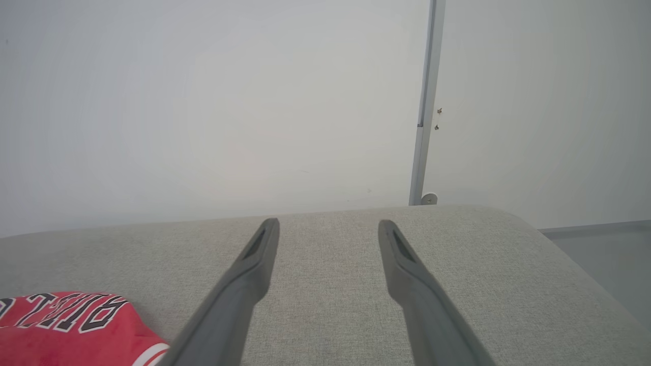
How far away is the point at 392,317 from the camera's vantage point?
253 millimetres

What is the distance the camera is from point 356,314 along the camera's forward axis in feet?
0.85

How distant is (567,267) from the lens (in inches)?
12.02

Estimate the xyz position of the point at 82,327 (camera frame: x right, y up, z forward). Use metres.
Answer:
(-0.224, -0.135, 0.221)

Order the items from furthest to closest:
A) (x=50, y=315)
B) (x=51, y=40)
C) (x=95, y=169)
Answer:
(x=95, y=169)
(x=51, y=40)
(x=50, y=315)

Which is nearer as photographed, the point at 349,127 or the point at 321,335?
the point at 321,335

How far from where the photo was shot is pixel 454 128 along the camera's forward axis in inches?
23.63

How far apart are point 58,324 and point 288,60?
468 mm

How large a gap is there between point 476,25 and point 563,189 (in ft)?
1.75

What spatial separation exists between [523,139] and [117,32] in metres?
0.89

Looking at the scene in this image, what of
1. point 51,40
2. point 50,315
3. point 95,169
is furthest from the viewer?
point 95,169

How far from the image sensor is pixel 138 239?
408mm

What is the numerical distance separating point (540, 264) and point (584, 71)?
1.773 ft

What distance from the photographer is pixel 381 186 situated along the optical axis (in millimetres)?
591

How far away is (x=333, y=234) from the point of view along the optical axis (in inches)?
14.90

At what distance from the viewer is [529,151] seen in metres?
0.64

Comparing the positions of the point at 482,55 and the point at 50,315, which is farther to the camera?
the point at 482,55

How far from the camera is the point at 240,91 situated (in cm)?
48.2

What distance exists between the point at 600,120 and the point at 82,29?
114.0 centimetres

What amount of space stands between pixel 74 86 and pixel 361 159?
1.904 feet

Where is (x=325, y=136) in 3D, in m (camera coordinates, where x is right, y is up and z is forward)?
(0.002, 0.093, 0.531)

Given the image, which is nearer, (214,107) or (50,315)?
(50,315)

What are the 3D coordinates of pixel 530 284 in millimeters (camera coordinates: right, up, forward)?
(235, -119, 282)
